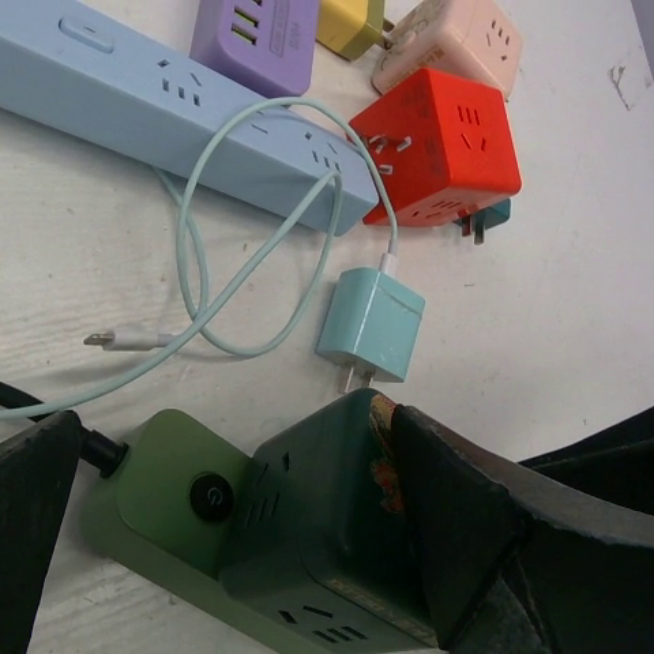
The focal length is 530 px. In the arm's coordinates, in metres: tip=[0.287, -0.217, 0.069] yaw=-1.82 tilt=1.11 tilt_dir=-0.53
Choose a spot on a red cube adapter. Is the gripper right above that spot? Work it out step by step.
Red cube adapter: pixel (439, 139)
Where the gripper would land: (192, 422)
Offset right in the picture ≈ 0.110 m
Offset up in the picture ≈ 0.129 m
Picture right, in the arm's axes = (cos(yaw), sin(yaw)) = (cos(-1.82), sin(-1.82)) = (-0.247, -0.969)
Picture up, in the arm's axes = (-sin(yaw), cos(yaw)) = (0.969, -0.247)
Move = offset right * picture right + offset up * picture up = 0.110 * (-0.247, -0.969) + 0.129 * (0.969, -0.247) = (0.098, -0.138) m
Target = tip + move = (0.287, -0.217) + (0.098, -0.138) = (0.385, -0.355) m
Length of the move = sqrt(0.098^2 + (-0.138)^2) = 0.169 m
Lined up (within 0.02 m)? 0.169 >= 0.02, so no
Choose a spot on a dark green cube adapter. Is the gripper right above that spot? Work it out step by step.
Dark green cube adapter: pixel (315, 555)
Where the gripper would land: (192, 422)
Offset right in the picture ≈ 0.005 m
Offset up in the picture ≈ -0.031 m
Picture right, in the arm's axes = (cos(yaw), sin(yaw)) = (cos(-1.82), sin(-1.82)) = (-0.247, -0.969)
Picture up, in the arm's axes = (-sin(yaw), cos(yaw)) = (0.969, -0.247)
Move = offset right * picture right + offset up * picture up = 0.005 * (-0.247, -0.969) + (-0.031) * (0.969, -0.247) = (-0.031, 0.003) m
Target = tip + move = (0.287, -0.217) + (-0.031, 0.003) = (0.256, -0.214) m
Length of the move = sqrt((-0.031)^2 + 0.003^2) = 0.031 m
Lined up (within 0.02 m)? 0.031 >= 0.02, so no
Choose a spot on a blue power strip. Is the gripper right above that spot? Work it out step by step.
Blue power strip: pixel (55, 61)
Where the gripper would land: (192, 422)
Offset right in the picture ≈ -0.052 m
Offset up in the picture ≈ 0.113 m
Picture right, in the arm's axes = (cos(yaw), sin(yaw)) = (cos(-1.82), sin(-1.82)) = (-0.247, -0.969)
Picture up, in the arm's axes = (-sin(yaw), cos(yaw)) = (0.969, -0.247)
Move = offset right * picture right + offset up * picture up = -0.052 * (-0.247, -0.969) + 0.113 * (0.969, -0.247) = (0.122, 0.022) m
Target = tip + move = (0.287, -0.217) + (0.122, 0.022) = (0.409, -0.195) m
Length of the move = sqrt(0.122^2 + 0.022^2) = 0.124 m
Lined up (within 0.02 m)? 0.124 >= 0.02, so no
